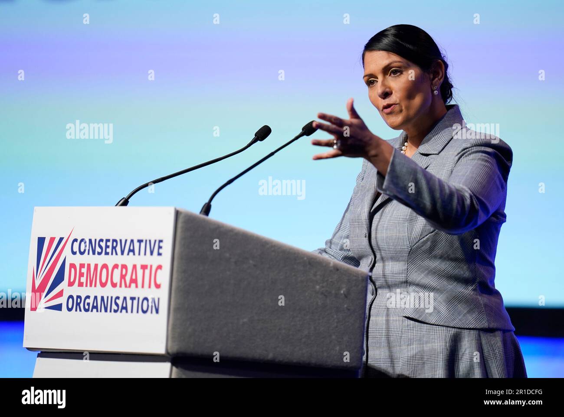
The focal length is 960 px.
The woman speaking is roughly 0.43 metres across.
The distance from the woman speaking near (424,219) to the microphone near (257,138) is 0.46 metres.
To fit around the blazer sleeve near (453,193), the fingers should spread 0.17 metres.
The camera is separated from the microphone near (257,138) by 2.30 metres.
